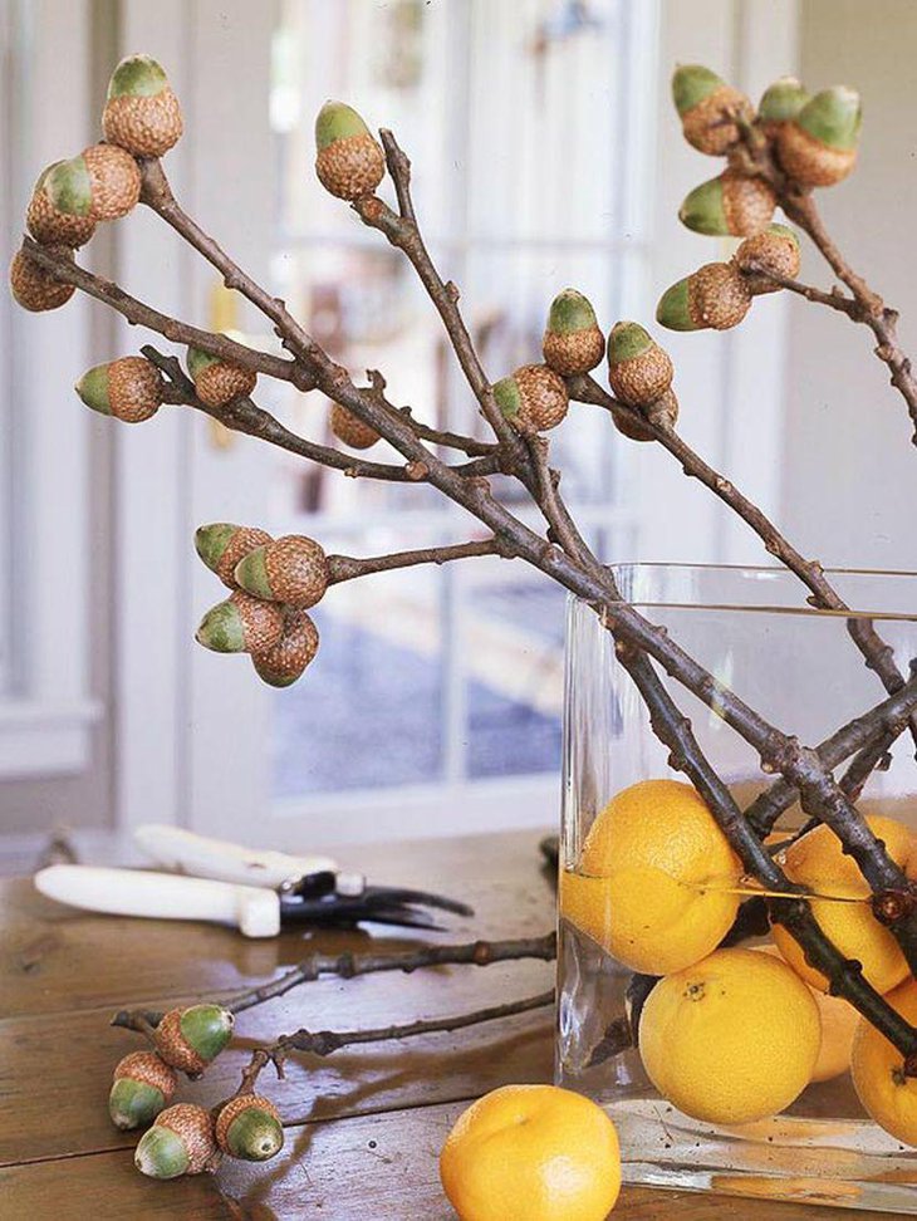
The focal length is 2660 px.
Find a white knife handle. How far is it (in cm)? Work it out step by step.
Pixel: (163, 897)
Edges: (35, 879), (279, 912)
Span in pixels = sqrt((279 - 35)^2 + (912 - 879)^2) = 246 px
True span: about 12.0 cm
Distance from the camera = focal length * true span / span in pixels = 2660 * 12.0 / 246 = 129.8 cm
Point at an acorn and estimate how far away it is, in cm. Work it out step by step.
Pixel: (141, 108)
Edges: (132, 55), (150, 156)
Span in pixels = sqrt((150 - 132)^2 + (156 - 55)^2) = 103 px
True span: about 3.2 cm
Distance from the camera = focal length * true span / span in pixels = 2660 * 3.2 / 103 = 82.6 cm
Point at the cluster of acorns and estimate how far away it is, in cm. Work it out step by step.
Pixel: (96, 179)
Edges: (18, 302), (163, 73)
Span in pixels = sqrt((163 - 18)^2 + (302 - 73)^2) = 271 px
True span: about 8.6 cm
Distance from the camera = focal length * true span / span in pixels = 2660 * 8.6 / 271 = 84.4 cm
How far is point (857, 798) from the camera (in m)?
0.907
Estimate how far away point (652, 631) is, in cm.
90.4
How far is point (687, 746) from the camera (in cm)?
91.5
